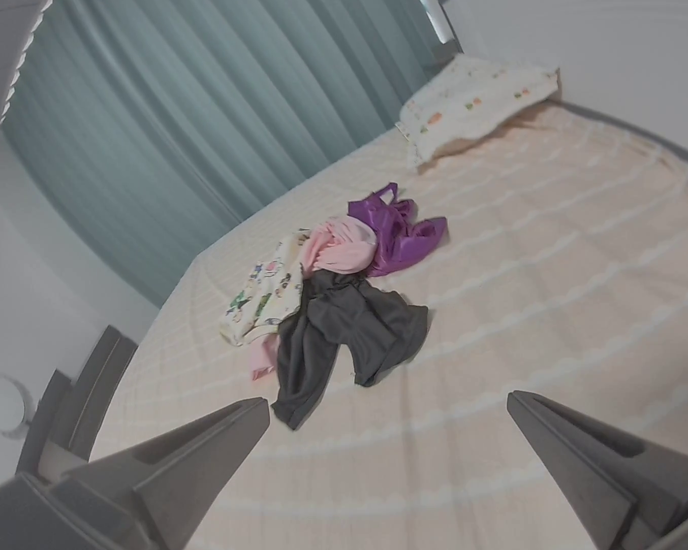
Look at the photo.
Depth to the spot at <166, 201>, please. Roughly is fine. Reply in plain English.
Close to 1.82 m.

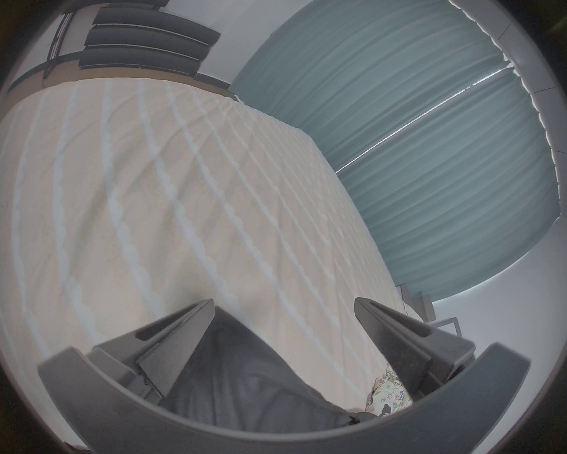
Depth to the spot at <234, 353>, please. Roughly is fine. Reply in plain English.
Close to 0.14 m.

